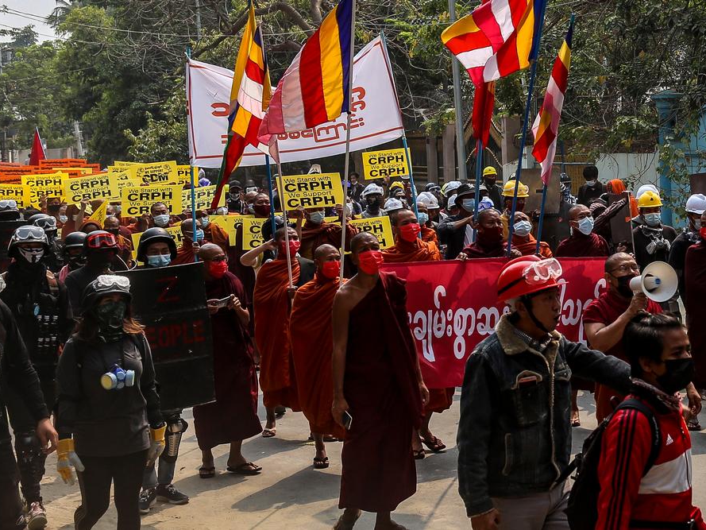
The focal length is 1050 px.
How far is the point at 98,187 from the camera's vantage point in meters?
15.4

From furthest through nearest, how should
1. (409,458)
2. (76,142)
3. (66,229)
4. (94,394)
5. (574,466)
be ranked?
(76,142), (66,229), (409,458), (94,394), (574,466)

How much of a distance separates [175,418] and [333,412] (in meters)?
1.49

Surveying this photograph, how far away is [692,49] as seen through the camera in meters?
16.9

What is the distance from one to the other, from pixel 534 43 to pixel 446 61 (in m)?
16.4

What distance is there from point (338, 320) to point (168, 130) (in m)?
24.5

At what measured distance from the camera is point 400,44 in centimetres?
2838

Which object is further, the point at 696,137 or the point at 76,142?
the point at 76,142

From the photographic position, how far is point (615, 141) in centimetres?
1777

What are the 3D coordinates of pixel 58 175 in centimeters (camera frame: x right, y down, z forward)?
(-464, -141, 1651)

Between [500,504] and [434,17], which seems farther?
[434,17]

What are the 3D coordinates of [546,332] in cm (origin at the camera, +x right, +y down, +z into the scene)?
(74, 26, 398)

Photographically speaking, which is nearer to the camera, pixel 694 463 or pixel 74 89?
pixel 694 463

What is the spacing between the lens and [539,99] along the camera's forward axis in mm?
20046

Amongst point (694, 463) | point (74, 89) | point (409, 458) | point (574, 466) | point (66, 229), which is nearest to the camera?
point (574, 466)

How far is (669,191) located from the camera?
17.1 meters

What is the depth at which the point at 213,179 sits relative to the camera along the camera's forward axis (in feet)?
87.5

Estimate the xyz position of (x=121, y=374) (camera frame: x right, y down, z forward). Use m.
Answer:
(-1.16, 0.55, 5.22)

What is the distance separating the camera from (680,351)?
11.4 ft

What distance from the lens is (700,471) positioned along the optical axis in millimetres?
7467

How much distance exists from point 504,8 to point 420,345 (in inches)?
104

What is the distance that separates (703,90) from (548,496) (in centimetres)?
1395

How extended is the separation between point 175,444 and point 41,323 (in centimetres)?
122
